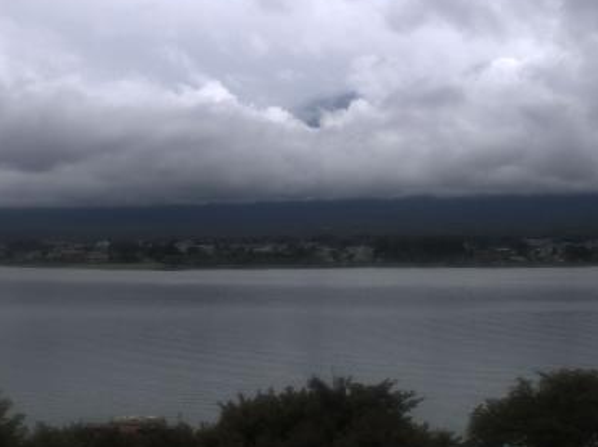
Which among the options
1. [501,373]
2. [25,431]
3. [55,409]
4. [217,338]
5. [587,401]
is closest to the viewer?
[25,431]

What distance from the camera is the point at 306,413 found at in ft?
54.8

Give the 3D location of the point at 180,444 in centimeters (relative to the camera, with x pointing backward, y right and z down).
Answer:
(-1575, -164, 305)

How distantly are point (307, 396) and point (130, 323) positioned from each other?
164 ft

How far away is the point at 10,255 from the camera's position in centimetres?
7907

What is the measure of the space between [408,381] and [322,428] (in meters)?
28.4

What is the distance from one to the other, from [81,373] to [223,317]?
1051 inches

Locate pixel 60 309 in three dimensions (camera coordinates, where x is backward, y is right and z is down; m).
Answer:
(-77.13, -16.10, 5.79)

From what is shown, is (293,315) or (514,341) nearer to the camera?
(514,341)

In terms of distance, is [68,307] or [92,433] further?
[68,307]

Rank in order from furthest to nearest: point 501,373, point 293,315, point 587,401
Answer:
point 293,315 > point 501,373 > point 587,401

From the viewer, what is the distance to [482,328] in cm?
6443

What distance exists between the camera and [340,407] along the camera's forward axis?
669 inches

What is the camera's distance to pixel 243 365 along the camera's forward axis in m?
48.1

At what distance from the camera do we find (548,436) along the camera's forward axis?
25.3m

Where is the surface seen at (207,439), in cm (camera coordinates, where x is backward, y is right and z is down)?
(-1619, -129, 306)

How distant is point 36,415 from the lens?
3510cm

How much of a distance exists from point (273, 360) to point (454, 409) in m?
12.6

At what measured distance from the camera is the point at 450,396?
41665mm

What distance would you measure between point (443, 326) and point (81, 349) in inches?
881

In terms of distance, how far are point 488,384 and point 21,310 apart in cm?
3820

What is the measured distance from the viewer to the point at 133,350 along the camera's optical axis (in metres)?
52.4

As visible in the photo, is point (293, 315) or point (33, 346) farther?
point (293, 315)
